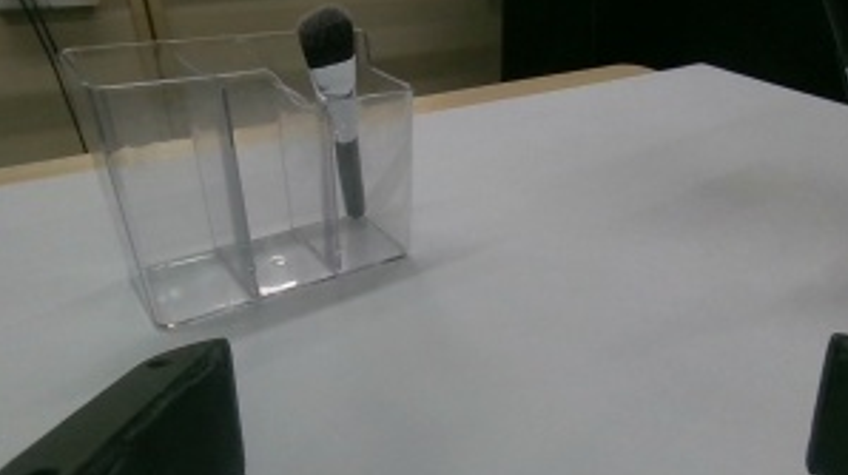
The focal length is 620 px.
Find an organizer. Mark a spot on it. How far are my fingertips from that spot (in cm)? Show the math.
Where the fingertips would meet: at (517, 362), depth ≈ 11.4 cm
Organizer: at (200, 112), depth ≈ 22.3 cm
Ahead = object depth - fingertip depth = 22.3 - 11.4 = 10.9 cm
Right of the fingertips ≈ -10.5 cm
Down from the fingertips ≈ -8.4 cm
Straight-line distance = √(ahead² + right² + down²) = √(10.9² + (-10.5)² + (-8.4)²) = 17.3 cm
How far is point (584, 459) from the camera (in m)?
0.217
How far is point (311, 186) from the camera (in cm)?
26.6
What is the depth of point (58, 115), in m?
1.251
